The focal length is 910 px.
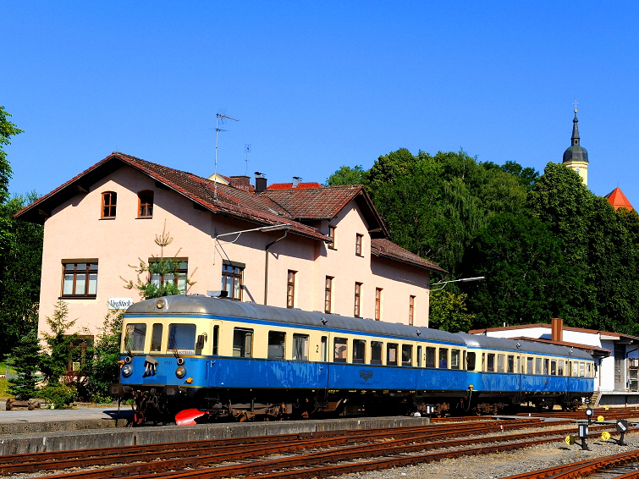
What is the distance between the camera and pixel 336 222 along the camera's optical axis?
37.4 meters

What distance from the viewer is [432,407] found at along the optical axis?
28462 mm

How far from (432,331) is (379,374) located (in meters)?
4.00

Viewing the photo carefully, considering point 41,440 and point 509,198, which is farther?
point 509,198

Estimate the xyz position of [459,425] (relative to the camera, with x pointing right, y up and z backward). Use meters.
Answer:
(3.82, -5.06, -24.71)

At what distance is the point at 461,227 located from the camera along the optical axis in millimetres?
65372

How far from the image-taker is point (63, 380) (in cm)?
2885

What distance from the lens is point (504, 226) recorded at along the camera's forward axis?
62449mm

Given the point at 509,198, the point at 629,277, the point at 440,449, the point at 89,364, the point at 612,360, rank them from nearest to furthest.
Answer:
1. the point at 440,449
2. the point at 89,364
3. the point at 612,360
4. the point at 629,277
5. the point at 509,198

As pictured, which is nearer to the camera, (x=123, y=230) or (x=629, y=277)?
(x=123, y=230)

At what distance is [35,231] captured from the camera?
59.8m

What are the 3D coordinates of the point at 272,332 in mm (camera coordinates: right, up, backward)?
(-1108, -2207, -21648)

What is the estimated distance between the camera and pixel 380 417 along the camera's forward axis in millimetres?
24490

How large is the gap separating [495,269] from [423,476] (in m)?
48.0

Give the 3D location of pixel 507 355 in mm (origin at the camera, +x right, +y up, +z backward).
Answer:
(6803, -4183, -32863)

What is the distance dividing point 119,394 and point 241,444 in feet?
13.8

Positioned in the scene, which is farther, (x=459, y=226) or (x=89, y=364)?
(x=459, y=226)

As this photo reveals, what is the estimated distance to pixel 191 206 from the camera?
30.8 metres

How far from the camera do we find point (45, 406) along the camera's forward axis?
25.2 metres

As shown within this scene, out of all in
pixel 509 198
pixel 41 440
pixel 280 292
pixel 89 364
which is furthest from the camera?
pixel 509 198

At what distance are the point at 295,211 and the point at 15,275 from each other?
85.7 ft

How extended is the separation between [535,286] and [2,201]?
115 feet

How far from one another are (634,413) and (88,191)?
23953 mm
